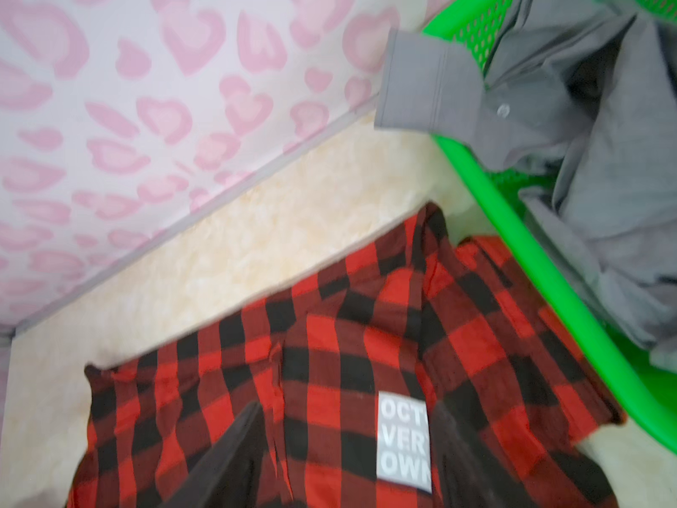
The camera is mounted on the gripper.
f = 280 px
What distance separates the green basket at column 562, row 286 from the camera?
Approx. 18.4 centimeters.

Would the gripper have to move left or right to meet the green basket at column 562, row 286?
Right.

